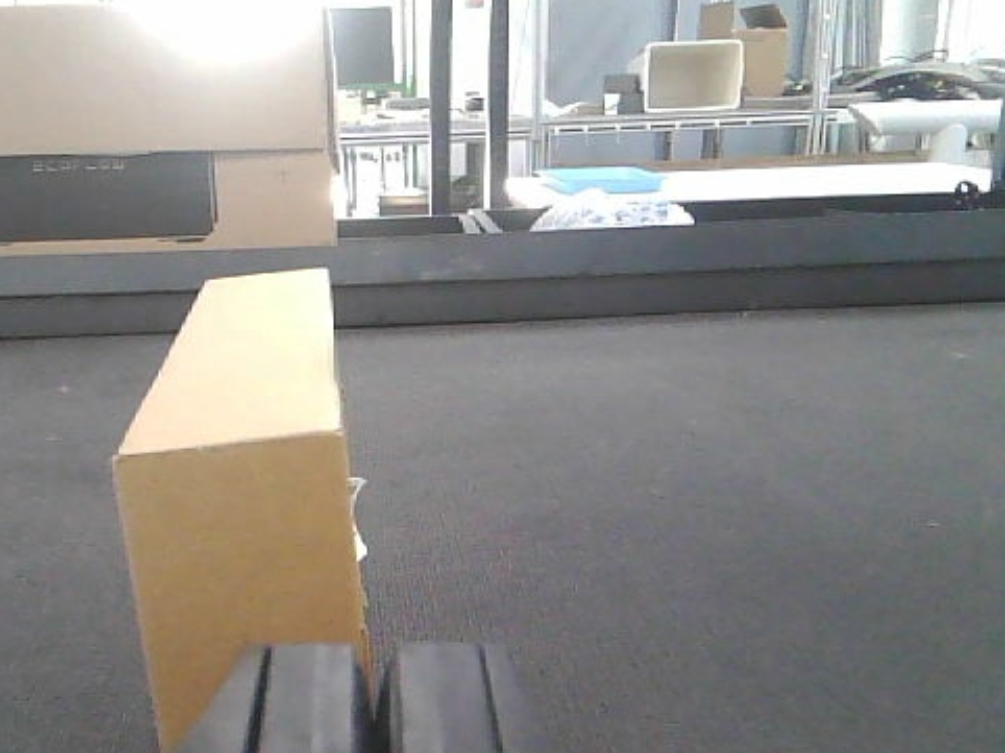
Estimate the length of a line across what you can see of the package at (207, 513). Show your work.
True size ≈ 5.5 cm
Edge pixels: (122, 522), (352, 498)
Apparent size = sqrt((352 - 122)^2 + (522 - 498)^2) = 231 px
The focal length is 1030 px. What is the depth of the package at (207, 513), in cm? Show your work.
Distance = focal length * true size / apparent size = 1030 * 5.5 / 231 = 24.5 cm
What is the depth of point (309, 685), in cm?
10.5
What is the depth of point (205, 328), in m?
0.360
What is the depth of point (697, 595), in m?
0.465
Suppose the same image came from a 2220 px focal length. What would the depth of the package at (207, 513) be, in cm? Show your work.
Distance = focal length * true size / apparent size = 2220 * 5.5 / 231 = 52.9 cm
